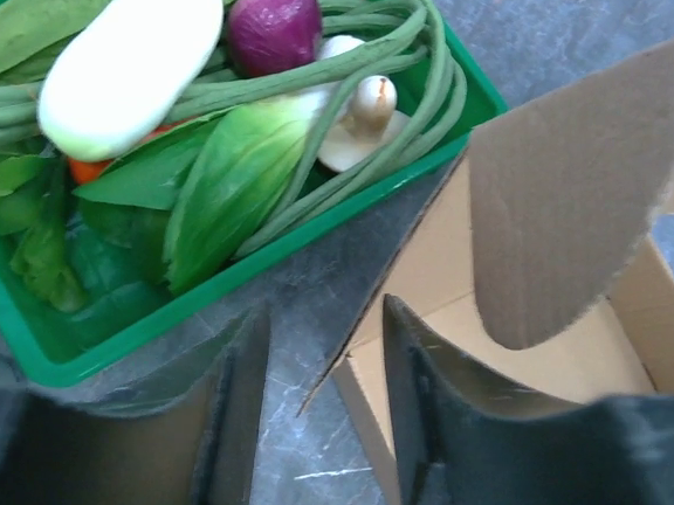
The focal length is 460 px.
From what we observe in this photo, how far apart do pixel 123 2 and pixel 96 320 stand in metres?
0.19

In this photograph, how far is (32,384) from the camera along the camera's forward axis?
262 mm

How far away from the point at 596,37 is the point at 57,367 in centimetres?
62.0

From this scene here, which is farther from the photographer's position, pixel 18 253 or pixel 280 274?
pixel 280 274

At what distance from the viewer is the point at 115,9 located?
0.23m

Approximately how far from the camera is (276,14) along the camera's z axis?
0.969ft

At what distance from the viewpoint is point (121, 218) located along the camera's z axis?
0.27 m

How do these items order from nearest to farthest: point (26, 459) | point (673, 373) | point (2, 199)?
point (26, 459) < point (2, 199) < point (673, 373)

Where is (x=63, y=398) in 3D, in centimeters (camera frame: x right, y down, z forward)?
(-4.2, 2.2, 7.0)

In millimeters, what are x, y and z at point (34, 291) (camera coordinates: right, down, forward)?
(-176, 23, 263)

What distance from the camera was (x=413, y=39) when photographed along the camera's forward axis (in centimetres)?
33.1

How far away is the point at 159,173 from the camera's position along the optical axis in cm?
24.7

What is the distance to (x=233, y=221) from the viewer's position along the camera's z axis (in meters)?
0.27

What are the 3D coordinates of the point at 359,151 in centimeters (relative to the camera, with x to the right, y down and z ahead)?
(1.6, -7.2, 32.8)

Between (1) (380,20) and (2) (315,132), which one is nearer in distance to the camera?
(2) (315,132)

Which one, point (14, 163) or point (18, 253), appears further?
point (18, 253)

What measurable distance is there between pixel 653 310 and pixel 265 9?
1.287 feet

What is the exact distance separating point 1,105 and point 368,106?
212 millimetres

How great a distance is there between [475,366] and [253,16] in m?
0.28

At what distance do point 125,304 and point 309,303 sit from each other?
0.408ft

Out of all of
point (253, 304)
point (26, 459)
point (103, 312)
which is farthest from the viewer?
point (253, 304)

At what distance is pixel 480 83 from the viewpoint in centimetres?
36.7

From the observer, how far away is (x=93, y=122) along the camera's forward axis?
22.8cm
